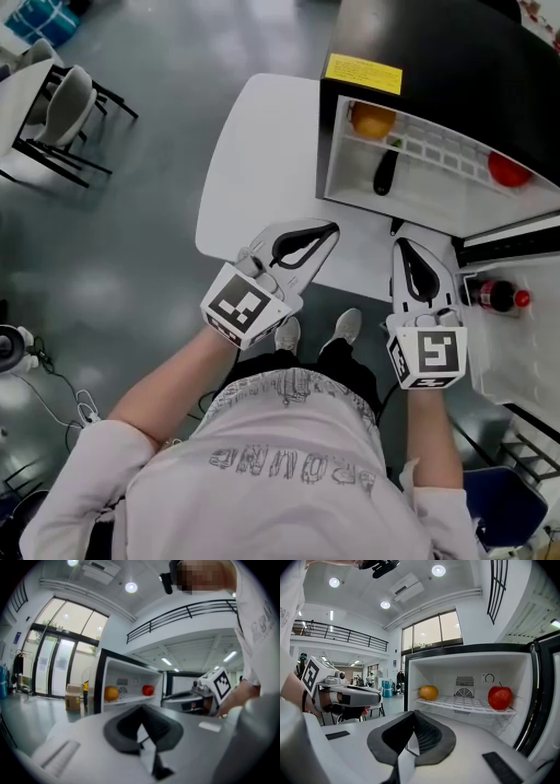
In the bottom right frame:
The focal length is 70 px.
[request] Compare the depth of the point at x=405, y=627 and the point at x=396, y=708. Which is farther?
[reply] The point at x=405, y=627
[request] What's the camera's distance to the point at x=360, y=689?
[reply] About 0.13 metres
[request] 2 metres — is the point at x=378, y=613 closer than that to the camera? Answer yes or no.
[reply] No
[request] Which is more close to camera, the point at x=477, y=632 or the point at x=358, y=705?
[reply] The point at x=358, y=705
[request] Can you estimate how far the point at x=396, y=708 is from the point at x=405, y=627?
[reply] About 4.64 metres
